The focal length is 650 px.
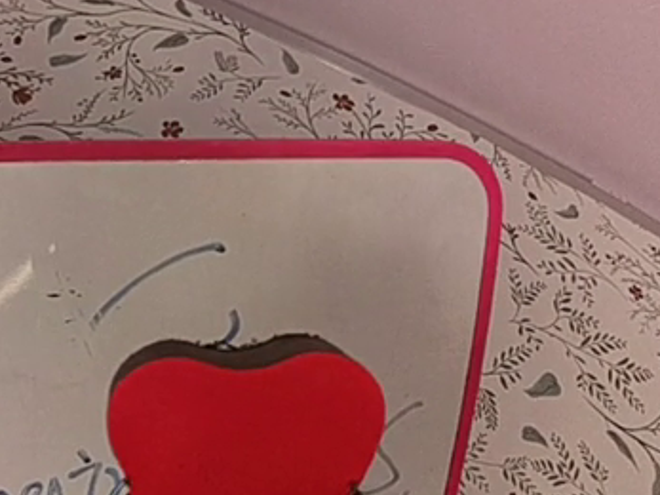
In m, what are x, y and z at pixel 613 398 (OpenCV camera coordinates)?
(0.218, 0.117, 0.460)

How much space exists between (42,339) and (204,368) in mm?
131

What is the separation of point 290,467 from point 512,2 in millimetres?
474

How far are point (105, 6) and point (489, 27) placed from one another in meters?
0.325

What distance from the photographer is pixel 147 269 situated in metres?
0.196

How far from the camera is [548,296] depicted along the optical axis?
489 mm

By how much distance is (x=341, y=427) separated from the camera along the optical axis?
0.283 feet

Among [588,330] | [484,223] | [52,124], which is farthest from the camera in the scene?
[588,330]

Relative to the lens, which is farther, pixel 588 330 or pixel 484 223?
pixel 588 330

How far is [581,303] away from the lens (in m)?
0.495

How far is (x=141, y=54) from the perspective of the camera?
1.600ft

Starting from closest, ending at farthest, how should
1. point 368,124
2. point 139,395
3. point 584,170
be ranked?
point 139,395
point 368,124
point 584,170

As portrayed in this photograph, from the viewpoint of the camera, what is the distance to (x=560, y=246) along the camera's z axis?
51.9 cm

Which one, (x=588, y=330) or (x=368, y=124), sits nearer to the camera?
(x=588, y=330)

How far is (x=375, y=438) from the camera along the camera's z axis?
87 millimetres

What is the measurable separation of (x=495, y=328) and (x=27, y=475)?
341 mm

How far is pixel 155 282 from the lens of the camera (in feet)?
0.650

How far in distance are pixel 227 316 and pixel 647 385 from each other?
0.404m

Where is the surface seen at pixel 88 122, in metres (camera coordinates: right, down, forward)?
(-0.174, -0.089, 0.441)

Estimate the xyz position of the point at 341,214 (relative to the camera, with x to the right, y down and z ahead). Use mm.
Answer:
(4, -11, 215)

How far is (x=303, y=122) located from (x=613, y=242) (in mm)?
291

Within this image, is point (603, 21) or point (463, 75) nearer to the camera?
point (603, 21)

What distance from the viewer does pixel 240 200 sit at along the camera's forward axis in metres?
0.201
